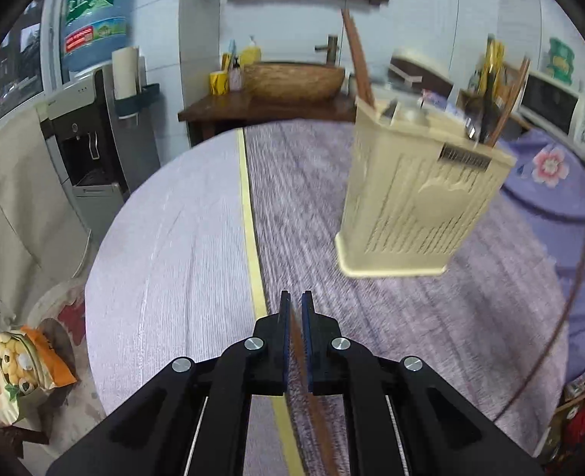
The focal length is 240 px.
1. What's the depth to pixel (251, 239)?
25.8 cm
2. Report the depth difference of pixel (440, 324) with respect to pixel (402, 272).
-4.1 cm
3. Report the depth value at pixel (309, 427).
12.9 cm
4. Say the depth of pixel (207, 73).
80.0 cm
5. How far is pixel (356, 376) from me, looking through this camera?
6.2 cm
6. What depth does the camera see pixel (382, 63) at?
84.7 cm
